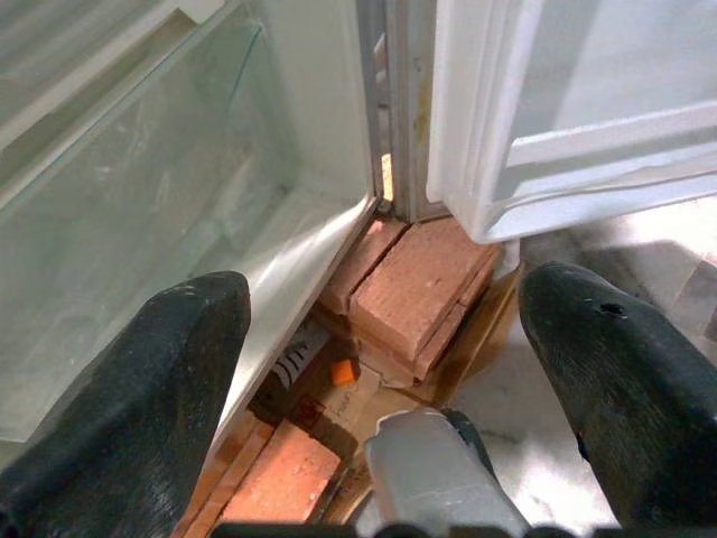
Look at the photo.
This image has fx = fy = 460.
distance camera to the spot at [454, 286]: 0.539 meters
the spot at [285, 237] observed depth: 0.516 meters
the spot at [266, 150] depth (from camera): 0.481 meters
proximity winner the spot at [212, 430] vs the spot at [463, 93]: the spot at [212, 430]
dist the spot at [463, 93] to the spot at [212, 430]: 0.294 meters
depth at the spot at [390, 331]: 0.532 meters
the spot at [469, 500] z distance from camera: 0.251 meters
